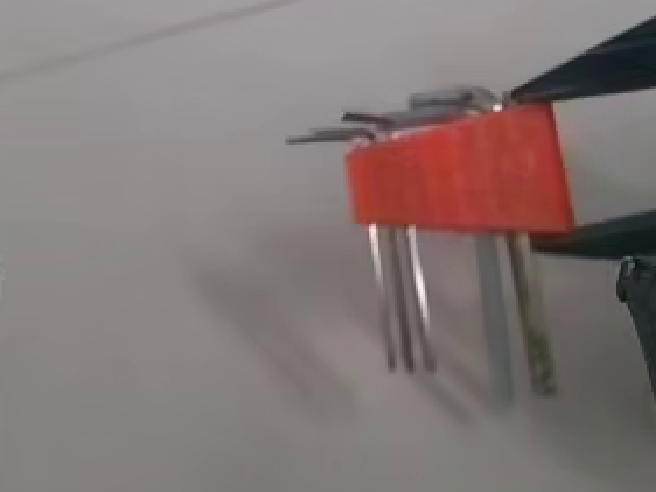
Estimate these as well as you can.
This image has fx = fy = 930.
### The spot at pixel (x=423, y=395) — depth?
19.8 cm.

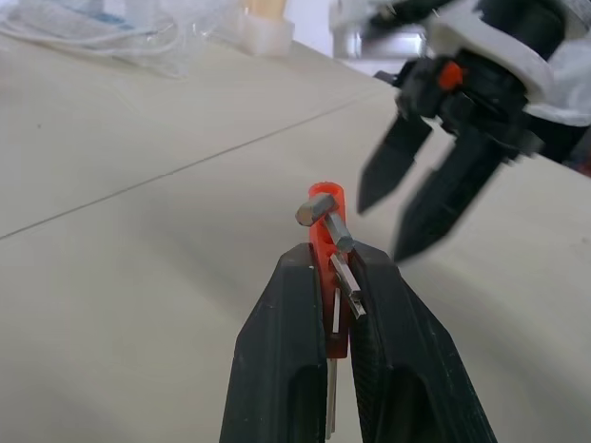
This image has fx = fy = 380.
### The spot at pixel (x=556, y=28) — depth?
16.0 cm.

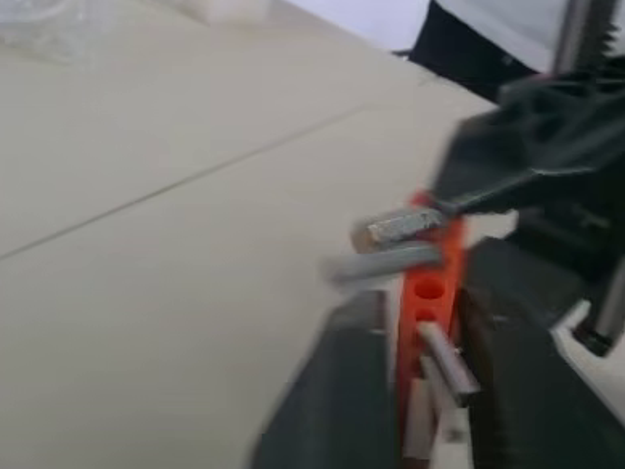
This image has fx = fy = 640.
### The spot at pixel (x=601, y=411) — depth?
6.6 cm.

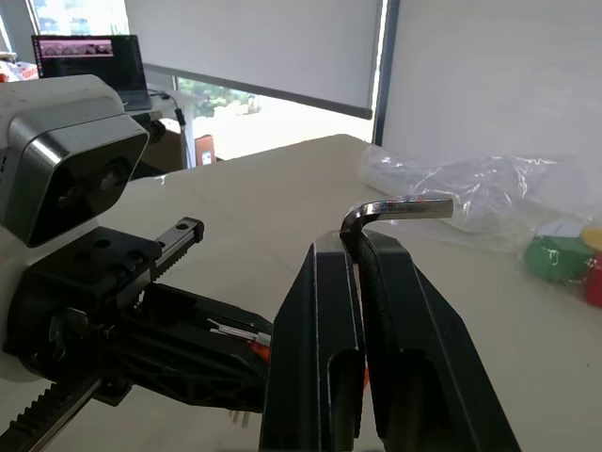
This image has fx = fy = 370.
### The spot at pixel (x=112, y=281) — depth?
11.9 cm.

